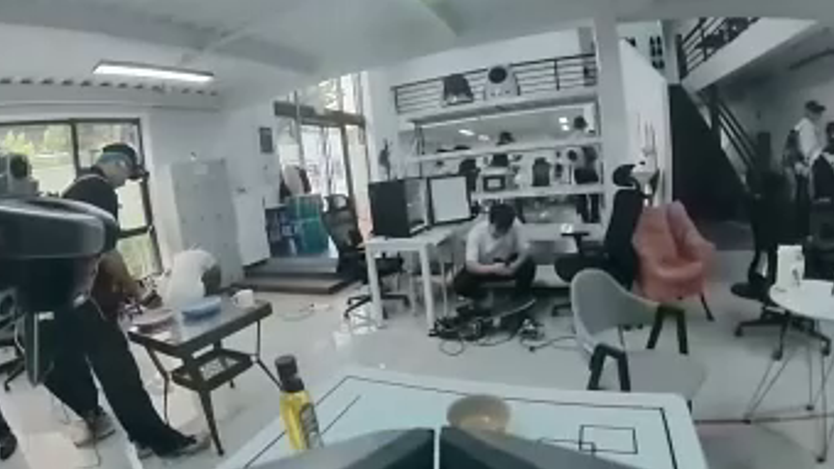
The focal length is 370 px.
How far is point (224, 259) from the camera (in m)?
4.822
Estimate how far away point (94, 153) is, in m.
3.631
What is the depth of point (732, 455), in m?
1.226
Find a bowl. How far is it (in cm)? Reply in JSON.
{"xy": [482, 411], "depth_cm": 66.7}
